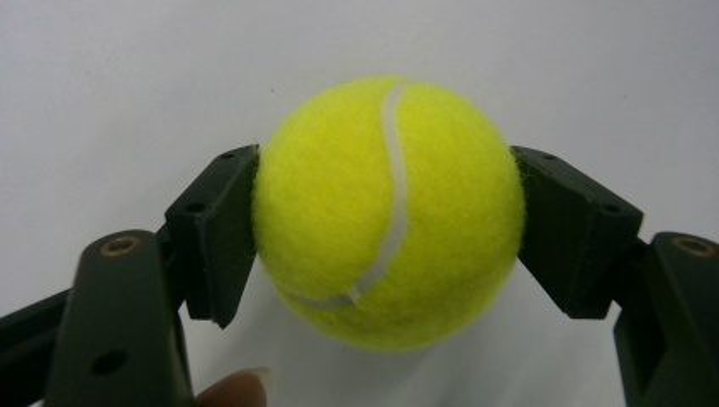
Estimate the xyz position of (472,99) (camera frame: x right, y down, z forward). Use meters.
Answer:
(0.047, -0.042, 0.149)

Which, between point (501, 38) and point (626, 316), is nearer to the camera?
point (626, 316)

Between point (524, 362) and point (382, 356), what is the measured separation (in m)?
0.051

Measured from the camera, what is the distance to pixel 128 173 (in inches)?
5.31

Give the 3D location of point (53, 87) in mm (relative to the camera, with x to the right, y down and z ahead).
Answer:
(-118, -45, 141)

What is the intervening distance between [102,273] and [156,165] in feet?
0.265

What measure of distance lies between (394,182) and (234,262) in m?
0.043

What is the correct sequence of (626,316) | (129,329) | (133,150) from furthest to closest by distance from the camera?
1. (133,150)
2. (626,316)
3. (129,329)

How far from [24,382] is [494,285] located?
96 millimetres

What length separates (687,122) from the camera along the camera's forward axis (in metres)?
0.154

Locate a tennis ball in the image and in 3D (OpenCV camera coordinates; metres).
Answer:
[389,211], at (0.007, 0.002, 0.079)

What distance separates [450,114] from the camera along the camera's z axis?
8.8cm

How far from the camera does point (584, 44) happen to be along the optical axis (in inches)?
6.25

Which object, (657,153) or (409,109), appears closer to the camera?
(409,109)

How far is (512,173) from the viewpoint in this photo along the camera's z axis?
0.297ft

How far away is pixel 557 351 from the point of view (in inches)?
5.12

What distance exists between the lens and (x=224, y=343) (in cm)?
12.4

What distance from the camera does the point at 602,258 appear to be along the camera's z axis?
0.255ft
